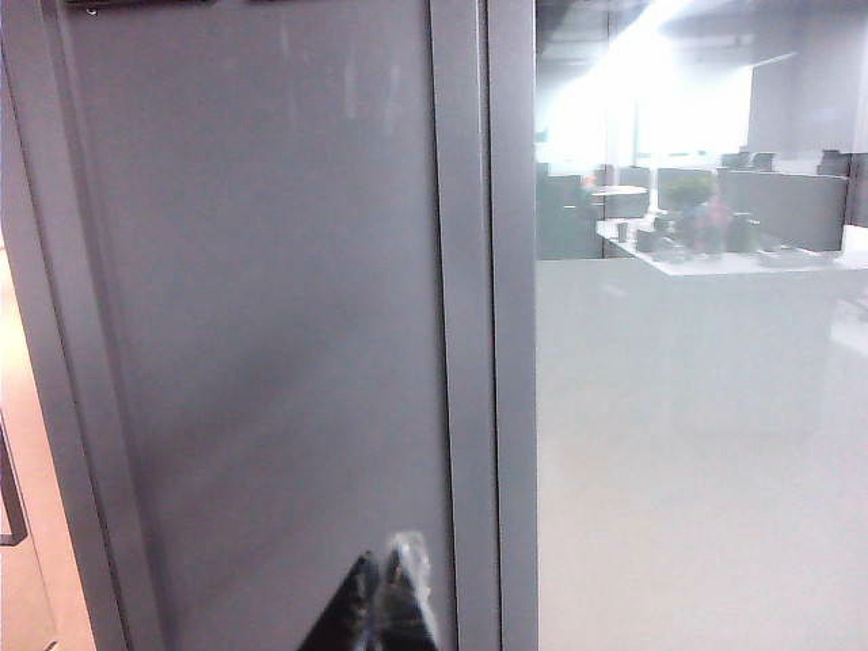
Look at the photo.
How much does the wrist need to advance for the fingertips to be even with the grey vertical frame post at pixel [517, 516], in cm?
22
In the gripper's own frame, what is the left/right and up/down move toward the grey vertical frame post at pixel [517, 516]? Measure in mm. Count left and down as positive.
-54, 235
